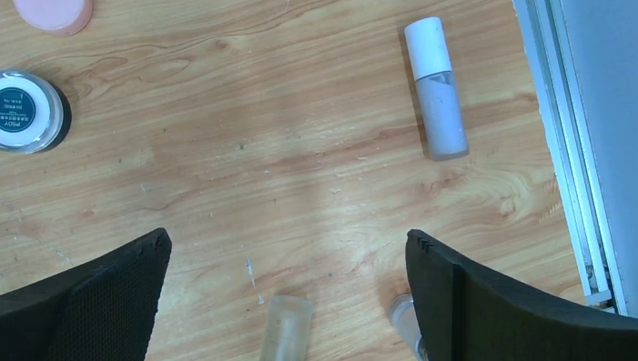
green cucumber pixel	not in view
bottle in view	yes
